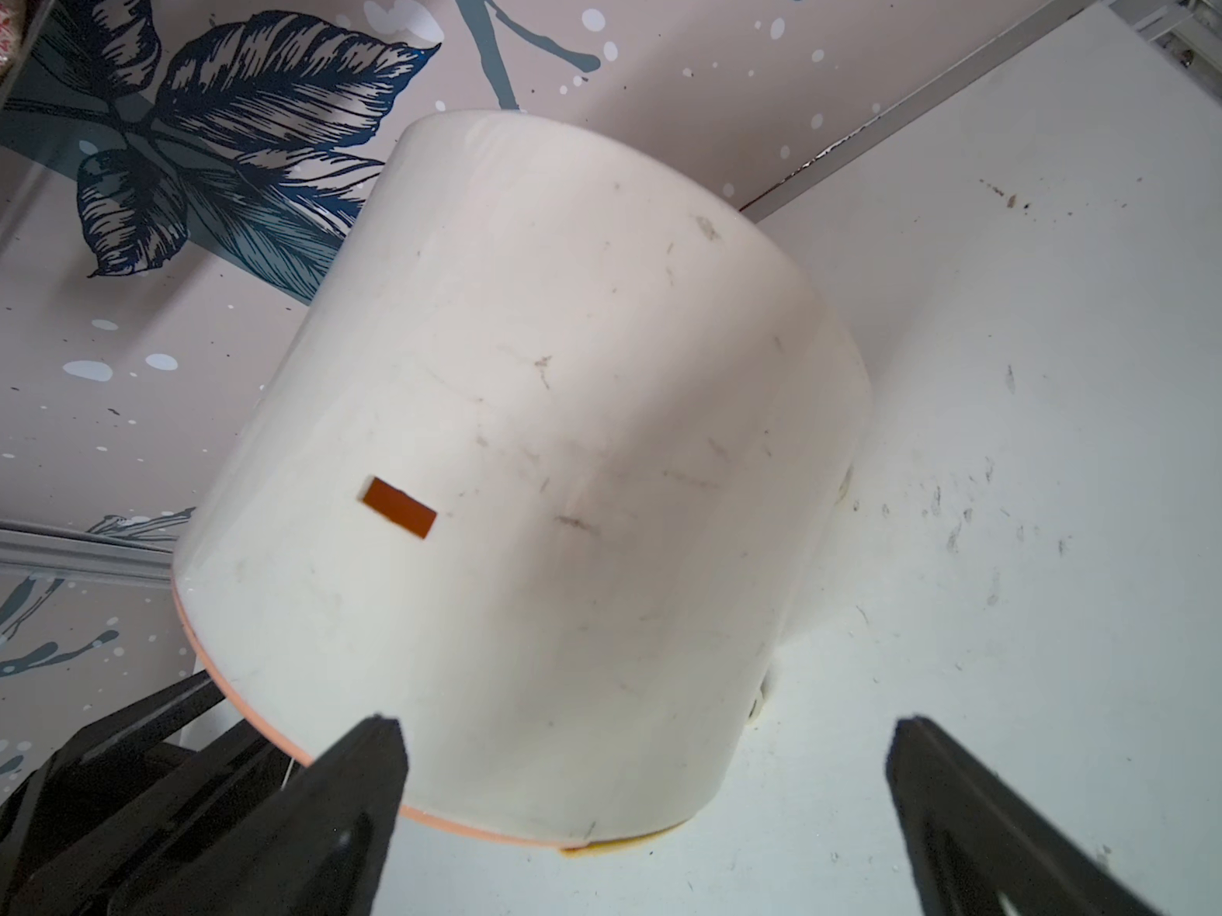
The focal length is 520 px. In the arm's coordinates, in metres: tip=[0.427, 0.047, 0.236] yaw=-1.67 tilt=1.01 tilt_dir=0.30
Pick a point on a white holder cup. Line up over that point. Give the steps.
White holder cup: pixel (573, 374)
Going straight down, the gripper lands at: (874, 717)
Gap right in the image ~ -0.022 m
Gap up in the image ~ 0.080 m
Image right, in the arm's axes = (cos(yaw), sin(yaw)) = (cos(-1.67), sin(-1.67)) = (-0.099, -0.995)
Image up, in the arm's axes = (-sin(yaw), cos(yaw)) = (0.995, -0.099)
Move = gap right * image right + gap up * image up = -0.022 * (-0.099, -0.995) + 0.080 * (0.995, -0.099) = (0.082, 0.014) m
New position = tip + move = (0.427, 0.047) + (0.082, 0.014) = (0.509, 0.061) m
Length of the move = sqrt(0.082**2 + 0.014**2) = 0.083 m
Lined up to begin with (within 0.02 m)? 0.083 >= 0.02, so no
